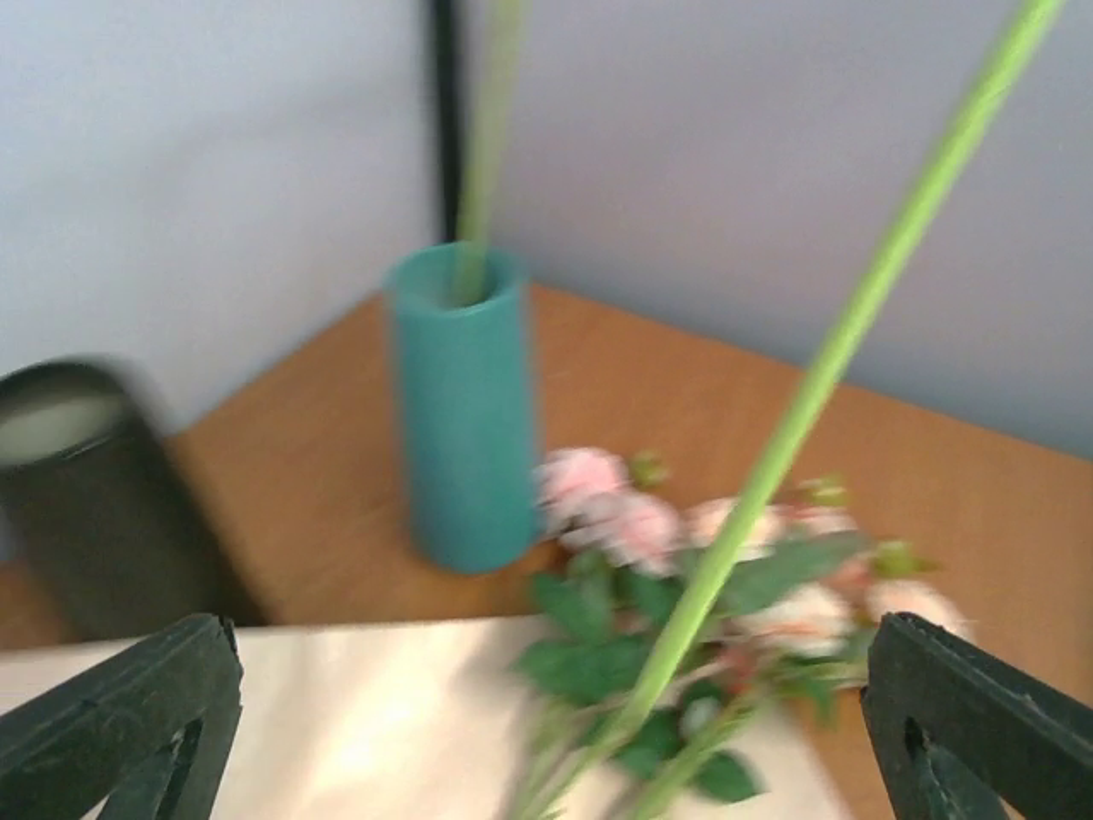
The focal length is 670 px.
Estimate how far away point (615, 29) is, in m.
0.61
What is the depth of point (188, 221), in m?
0.52
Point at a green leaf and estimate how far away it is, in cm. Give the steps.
Position in the image: (769, 579)
Edges: (781, 545), (800, 585)
Apparent size = √((800 - 781)² + (585 - 545)²) = 44 px
True size ≈ 2.6 cm
Distance = focal length · true size / apparent size = 670 · 2.6 / 44 = 39.6 cm
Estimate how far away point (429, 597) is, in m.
0.45
